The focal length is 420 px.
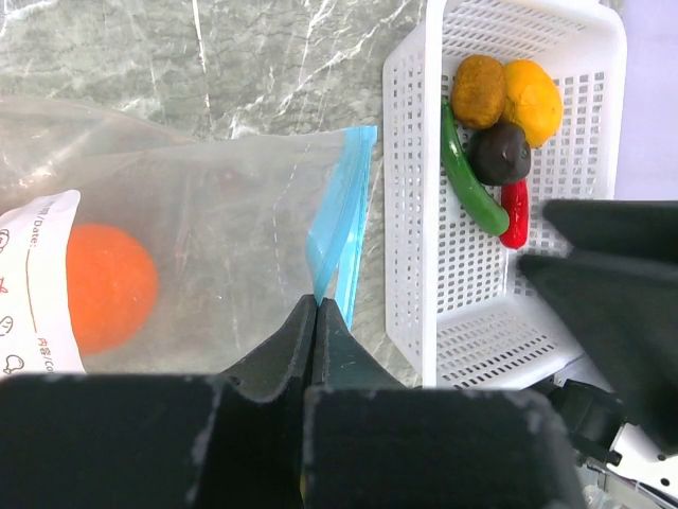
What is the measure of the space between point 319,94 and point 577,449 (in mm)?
452

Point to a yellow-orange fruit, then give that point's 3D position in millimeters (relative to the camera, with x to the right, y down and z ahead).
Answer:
[531,102], at (192, -153, 407)

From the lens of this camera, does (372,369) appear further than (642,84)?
No

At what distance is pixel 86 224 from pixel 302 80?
199 millimetres

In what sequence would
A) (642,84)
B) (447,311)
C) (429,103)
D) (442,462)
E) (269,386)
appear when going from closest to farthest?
(442,462), (269,386), (429,103), (447,311), (642,84)

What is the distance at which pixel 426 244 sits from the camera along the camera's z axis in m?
0.31

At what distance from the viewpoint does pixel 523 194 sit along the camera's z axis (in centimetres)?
46.6

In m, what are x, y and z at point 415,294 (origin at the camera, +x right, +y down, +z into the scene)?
(0.067, 0.031, 0.353)

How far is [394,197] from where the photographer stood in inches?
14.89

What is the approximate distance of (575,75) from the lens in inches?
16.86

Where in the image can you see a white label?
(37, 286)

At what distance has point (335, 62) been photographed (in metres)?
0.35

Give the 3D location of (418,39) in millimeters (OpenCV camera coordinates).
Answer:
(59, -157, 297)

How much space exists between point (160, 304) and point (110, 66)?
16.9 centimetres

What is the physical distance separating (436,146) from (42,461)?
29.7 cm

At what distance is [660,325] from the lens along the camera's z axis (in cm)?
13.9

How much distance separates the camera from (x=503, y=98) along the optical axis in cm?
40.1

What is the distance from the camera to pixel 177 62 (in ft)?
0.96

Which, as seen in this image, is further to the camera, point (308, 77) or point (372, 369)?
point (308, 77)

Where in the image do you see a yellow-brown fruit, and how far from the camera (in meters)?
[479, 90], 0.386 meters
